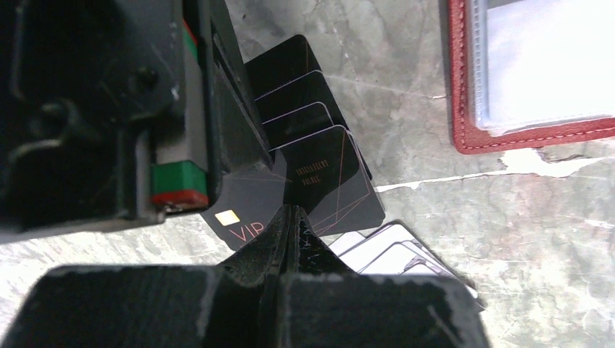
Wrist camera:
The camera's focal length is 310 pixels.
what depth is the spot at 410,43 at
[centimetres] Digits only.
10.9

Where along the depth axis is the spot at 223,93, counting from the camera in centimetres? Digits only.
6.9

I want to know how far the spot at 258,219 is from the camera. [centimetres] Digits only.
16.0

